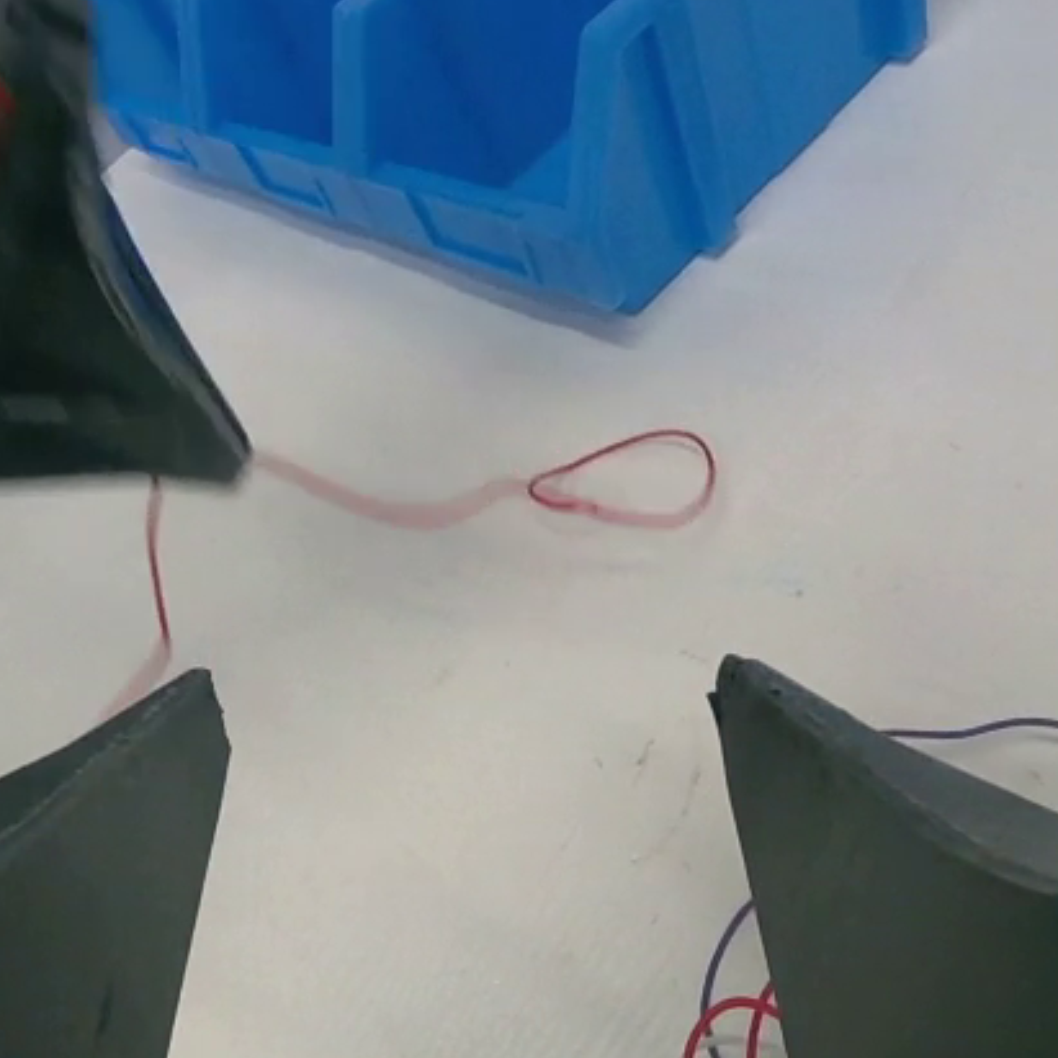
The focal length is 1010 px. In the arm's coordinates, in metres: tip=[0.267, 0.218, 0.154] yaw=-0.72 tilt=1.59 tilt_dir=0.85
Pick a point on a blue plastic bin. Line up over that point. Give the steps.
Blue plastic bin: pixel (544, 176)
Where the gripper would land: (692, 982)
Gap right in the image ≈ -0.020 m
Gap up in the image ≈ 0.382 m
Image right, in the arm's axes = (cos(yaw), sin(yaw)) = (cos(-0.72), sin(-0.72)) = (0.752, -0.659)
Image up, in the arm's axes = (-sin(yaw), cos(yaw)) = (0.659, 0.752)
Move = gap right × image right + gap up × image up = -0.020 × (0.752, -0.659) + 0.382 × (0.659, 0.752) = (0.237, 0.300) m
New position = tip + move = (0.267, 0.218) + (0.237, 0.300) = (0.504, 0.518) m
Length of the move = √(0.237² + 0.300²) = 0.382 m
Lined up before moving (within 0.02 m)? 0.382 ≥ 0.02, so no
